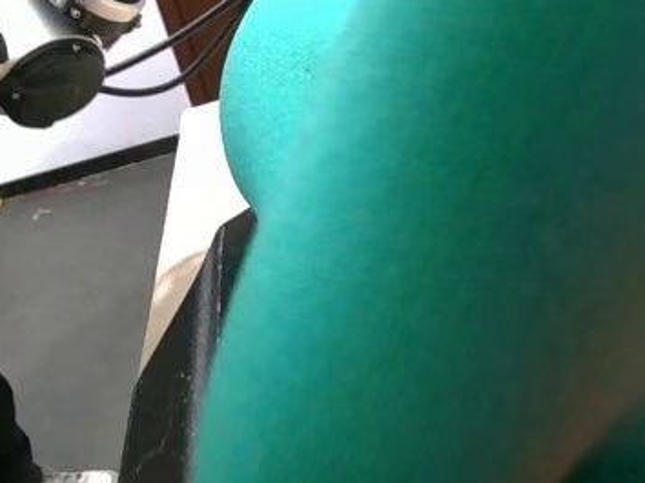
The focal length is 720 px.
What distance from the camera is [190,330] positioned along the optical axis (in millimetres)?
70

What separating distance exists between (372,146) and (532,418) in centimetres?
2.3

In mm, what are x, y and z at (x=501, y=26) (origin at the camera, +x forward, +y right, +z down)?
(50, 12, -15)

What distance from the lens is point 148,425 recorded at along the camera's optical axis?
0.07m

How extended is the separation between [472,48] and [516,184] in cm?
1.0

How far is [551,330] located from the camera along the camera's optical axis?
2.14 inches

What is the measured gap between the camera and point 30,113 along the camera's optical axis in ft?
1.21

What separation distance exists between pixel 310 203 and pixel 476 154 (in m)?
0.01

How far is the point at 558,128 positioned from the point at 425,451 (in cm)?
2.4

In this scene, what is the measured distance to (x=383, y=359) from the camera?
0.05m

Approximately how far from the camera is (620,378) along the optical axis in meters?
0.06

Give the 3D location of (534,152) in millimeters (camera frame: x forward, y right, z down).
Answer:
(52, 15, -6)

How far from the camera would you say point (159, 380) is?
0.07m

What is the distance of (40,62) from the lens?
0.36 meters

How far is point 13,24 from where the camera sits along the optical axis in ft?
1.15

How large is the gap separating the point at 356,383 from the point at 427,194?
0.01m

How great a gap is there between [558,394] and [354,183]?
22mm

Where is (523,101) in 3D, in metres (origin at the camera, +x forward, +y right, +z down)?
(0.051, 0.014, -0.010)
